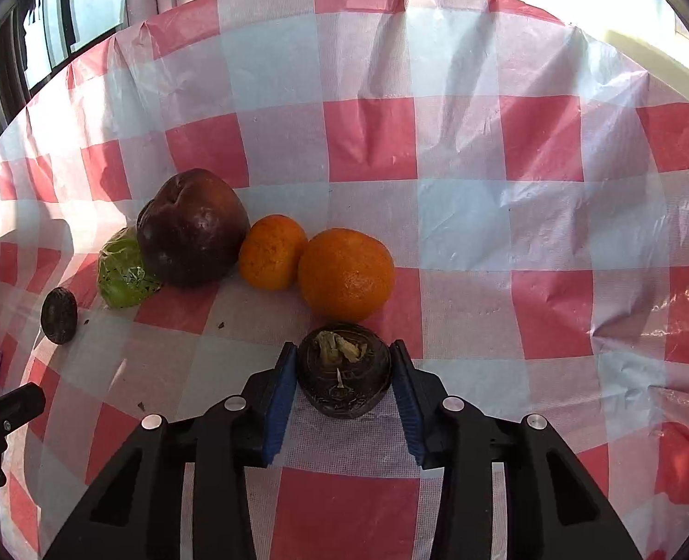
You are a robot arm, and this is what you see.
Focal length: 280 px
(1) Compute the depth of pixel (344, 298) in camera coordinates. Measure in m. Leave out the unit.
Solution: 0.116
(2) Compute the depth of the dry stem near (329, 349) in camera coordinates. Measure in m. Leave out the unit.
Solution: 0.105
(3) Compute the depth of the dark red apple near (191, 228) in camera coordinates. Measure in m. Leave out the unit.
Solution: 0.124
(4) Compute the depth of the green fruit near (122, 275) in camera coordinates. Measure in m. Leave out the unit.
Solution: 0.135
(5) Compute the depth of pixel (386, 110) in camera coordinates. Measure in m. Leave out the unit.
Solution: 0.143
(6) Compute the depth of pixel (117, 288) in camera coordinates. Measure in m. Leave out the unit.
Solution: 0.135
